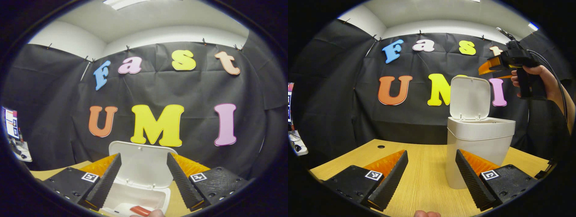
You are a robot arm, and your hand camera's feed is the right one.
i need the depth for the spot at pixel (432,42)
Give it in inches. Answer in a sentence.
The spot at pixel (432,42) has a depth from the camera of 31.8 inches.
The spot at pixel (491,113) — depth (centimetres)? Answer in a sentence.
Measured from the camera, the spot at pixel (491,113) is 75.2 centimetres away.
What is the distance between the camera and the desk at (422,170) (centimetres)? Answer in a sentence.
From the viewpoint of this photo, the desk at (422,170) is 35.9 centimetres away.
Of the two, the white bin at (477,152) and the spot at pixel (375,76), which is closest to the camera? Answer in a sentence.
From the camera's viewpoint, the closer of the white bin at (477,152) and the spot at pixel (375,76) is the white bin at (477,152).
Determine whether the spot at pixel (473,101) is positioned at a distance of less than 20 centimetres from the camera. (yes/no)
no
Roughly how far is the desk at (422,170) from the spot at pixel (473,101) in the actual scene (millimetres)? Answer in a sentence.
The distance of the desk at (422,170) from the spot at pixel (473,101) is about 414 millimetres.
